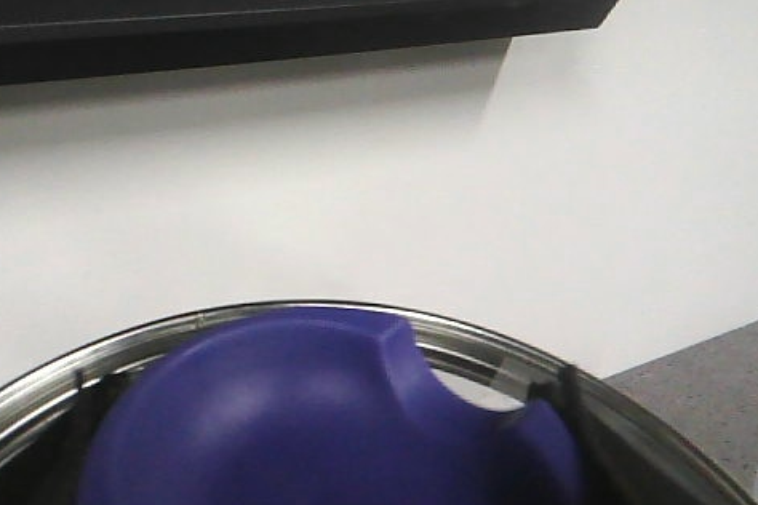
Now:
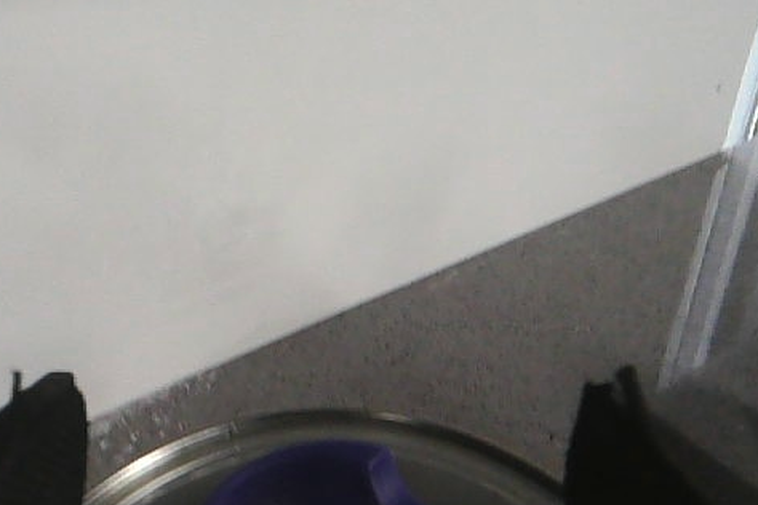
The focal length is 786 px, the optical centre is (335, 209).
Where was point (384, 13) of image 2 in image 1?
[491, 184]
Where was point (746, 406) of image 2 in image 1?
out of view
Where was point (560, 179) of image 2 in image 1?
[646, 326]
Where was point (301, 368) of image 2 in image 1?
hidden
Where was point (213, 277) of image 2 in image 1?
hidden
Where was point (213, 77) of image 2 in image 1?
[352, 236]
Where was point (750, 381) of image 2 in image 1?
out of view
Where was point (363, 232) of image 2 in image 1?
hidden
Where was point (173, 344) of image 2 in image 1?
hidden
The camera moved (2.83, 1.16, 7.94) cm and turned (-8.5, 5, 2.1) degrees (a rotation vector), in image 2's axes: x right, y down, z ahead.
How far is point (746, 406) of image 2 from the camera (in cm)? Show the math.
Same point in image 1: out of view, so can't triangulate
Depth ≈ 45.4 cm
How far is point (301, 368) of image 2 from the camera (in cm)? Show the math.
Same point in image 1: hidden, so can't triangulate
Depth ≈ 47.1 cm
